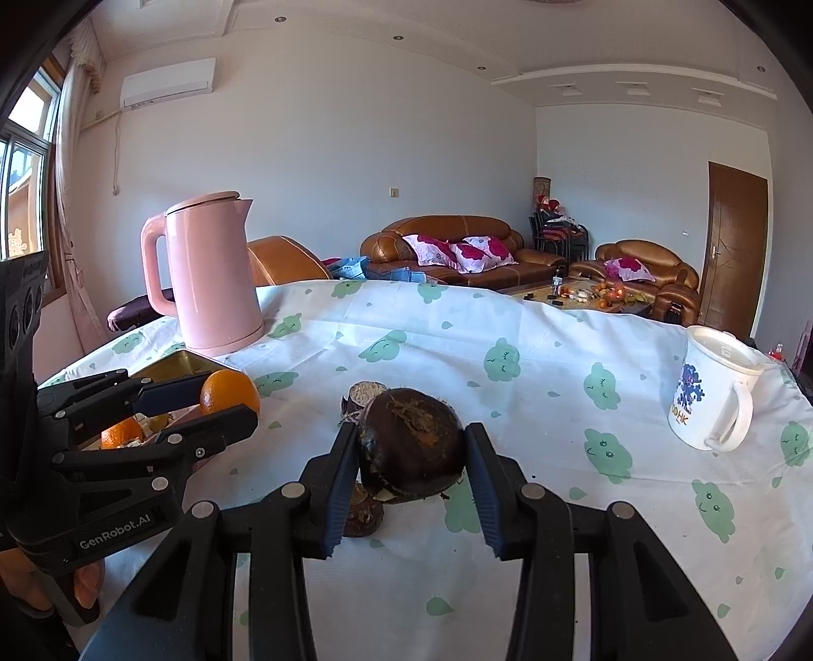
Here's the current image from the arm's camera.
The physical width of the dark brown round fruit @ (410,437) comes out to 4 cm.
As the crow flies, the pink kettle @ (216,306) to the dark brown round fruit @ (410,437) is 39 cm.
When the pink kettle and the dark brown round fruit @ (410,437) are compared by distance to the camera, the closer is the dark brown round fruit.
